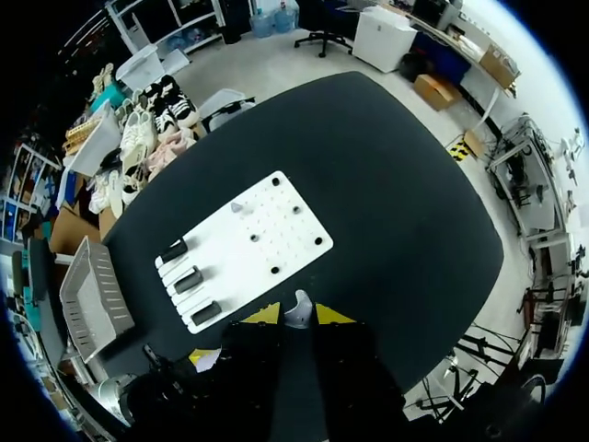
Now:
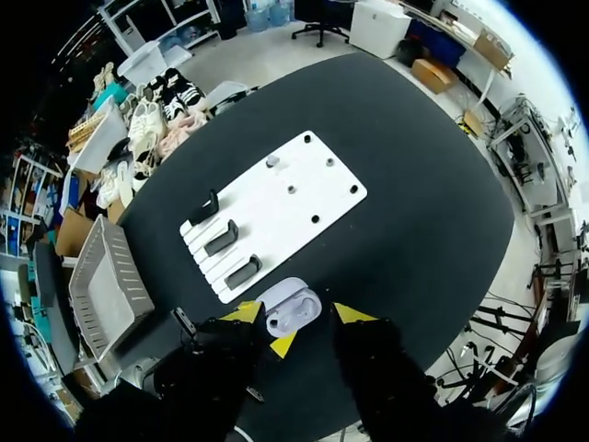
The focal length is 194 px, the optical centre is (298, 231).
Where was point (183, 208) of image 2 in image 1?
[159, 240]
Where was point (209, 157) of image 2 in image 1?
[183, 192]
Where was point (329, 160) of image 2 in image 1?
[296, 208]
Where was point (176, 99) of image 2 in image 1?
[167, 112]
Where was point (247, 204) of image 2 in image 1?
[213, 248]
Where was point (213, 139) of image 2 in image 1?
[187, 172]
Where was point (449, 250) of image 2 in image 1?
[418, 302]
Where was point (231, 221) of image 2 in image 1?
[195, 266]
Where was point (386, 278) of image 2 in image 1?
hidden
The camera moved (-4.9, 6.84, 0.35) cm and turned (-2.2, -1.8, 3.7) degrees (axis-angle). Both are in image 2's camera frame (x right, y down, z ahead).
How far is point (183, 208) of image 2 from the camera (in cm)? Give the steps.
Match in image 1: (159, 240)
Lens distortion: too large to triangulate
Depth ≈ 32.0 cm
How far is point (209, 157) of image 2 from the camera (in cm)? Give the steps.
Match in image 1: (183, 192)
Lens distortion: too large to triangulate
Depth ≈ 33.2 cm
